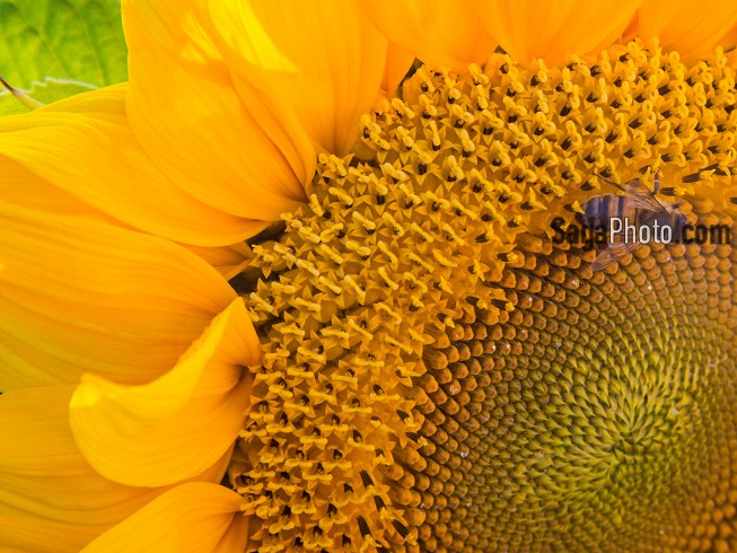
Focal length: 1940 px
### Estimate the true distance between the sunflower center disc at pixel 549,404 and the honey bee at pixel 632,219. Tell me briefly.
Approximately 2.8cm.

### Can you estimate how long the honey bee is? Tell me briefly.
Roughly 1.3cm.

